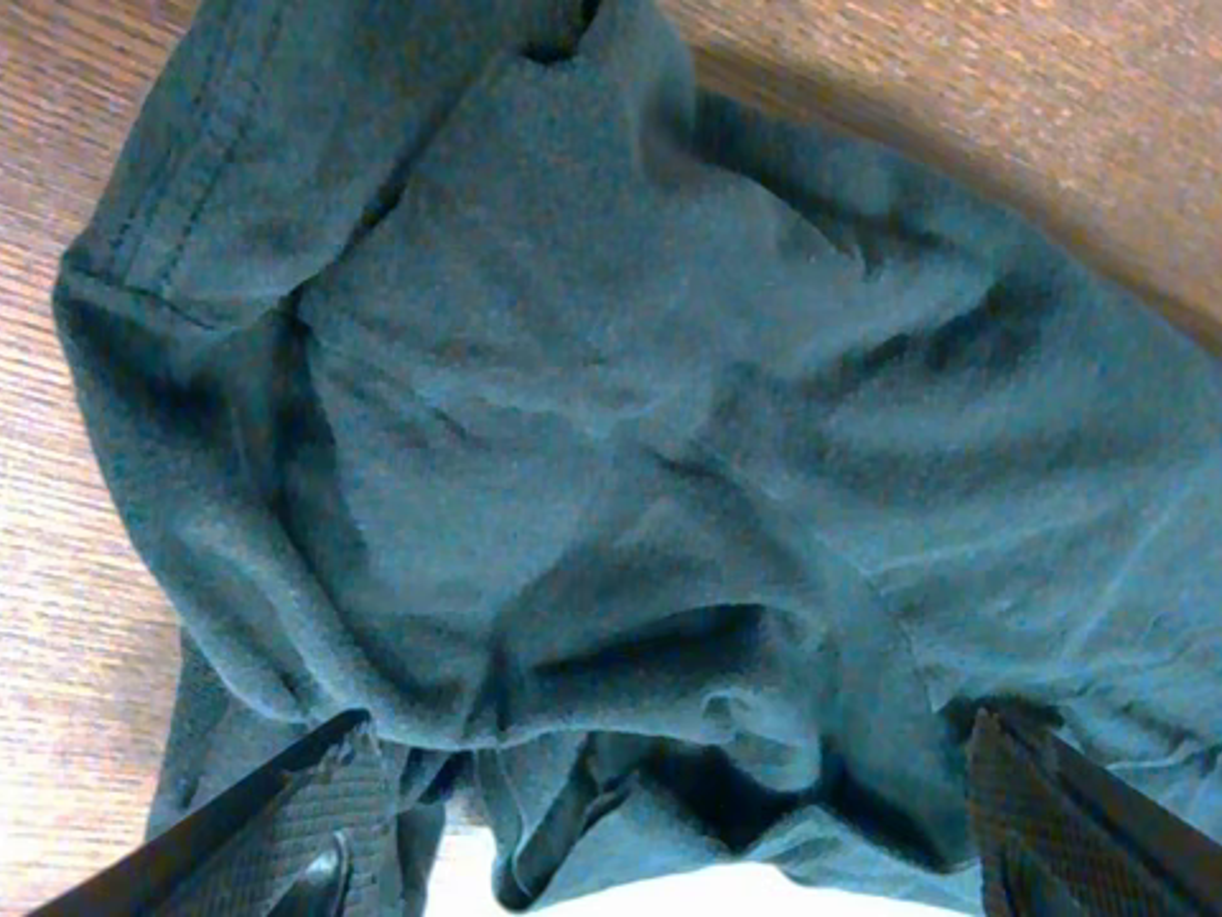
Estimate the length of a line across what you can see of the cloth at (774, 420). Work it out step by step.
True span ≈ 17.8 cm
Endpoints: (773, 863), (775, 121)
Span in pixels = √((775 − 773)² + (863 − 121)²) = 742 px
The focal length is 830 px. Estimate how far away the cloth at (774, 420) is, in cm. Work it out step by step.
Distance = focal length × true span / span in pixels = 830 × 17.8 / 742 = 19.9 cm
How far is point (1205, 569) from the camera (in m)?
0.23
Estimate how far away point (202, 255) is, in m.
0.14
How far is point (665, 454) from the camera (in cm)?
18.2
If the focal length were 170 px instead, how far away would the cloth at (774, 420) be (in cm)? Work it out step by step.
Distance = focal length × true span / span in pixels = 170 × 17.8 / 742 = 4.1 cm
